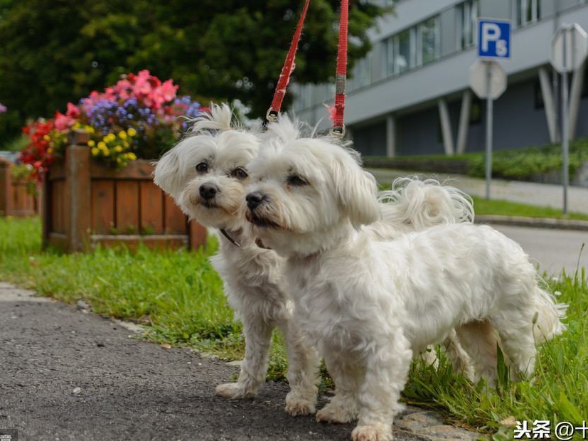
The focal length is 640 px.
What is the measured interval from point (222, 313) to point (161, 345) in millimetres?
489

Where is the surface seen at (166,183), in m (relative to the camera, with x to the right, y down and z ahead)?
(-0.70, -0.20, 3.56)

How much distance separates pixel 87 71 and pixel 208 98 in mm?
11339

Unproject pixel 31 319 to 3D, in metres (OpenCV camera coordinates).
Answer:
(-1.90, 0.71, 4.73)

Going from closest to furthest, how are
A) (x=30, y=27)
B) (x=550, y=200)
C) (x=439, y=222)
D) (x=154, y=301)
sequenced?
(x=439, y=222) → (x=154, y=301) → (x=550, y=200) → (x=30, y=27)

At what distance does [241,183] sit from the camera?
3.29m

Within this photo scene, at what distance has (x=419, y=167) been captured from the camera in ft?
84.6

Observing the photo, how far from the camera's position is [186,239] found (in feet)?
23.6

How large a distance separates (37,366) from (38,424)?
3.03 ft

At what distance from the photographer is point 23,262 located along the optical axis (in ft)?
22.7

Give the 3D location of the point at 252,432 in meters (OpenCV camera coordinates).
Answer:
(-0.18, 0.89, 2.73)

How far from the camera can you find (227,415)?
2934 millimetres

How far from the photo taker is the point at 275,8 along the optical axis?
2022cm

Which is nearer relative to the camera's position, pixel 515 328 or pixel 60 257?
pixel 515 328

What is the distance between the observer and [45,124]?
7755 millimetres

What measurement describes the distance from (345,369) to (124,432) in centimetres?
97

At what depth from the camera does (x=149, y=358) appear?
3899 millimetres

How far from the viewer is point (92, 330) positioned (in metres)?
4.48

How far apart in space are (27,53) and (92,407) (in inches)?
1193

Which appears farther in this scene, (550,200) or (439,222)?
(550,200)

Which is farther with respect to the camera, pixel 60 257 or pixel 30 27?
pixel 30 27

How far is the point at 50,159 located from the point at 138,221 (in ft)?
4.43

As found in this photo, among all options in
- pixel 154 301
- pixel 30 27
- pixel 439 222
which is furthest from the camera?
pixel 30 27
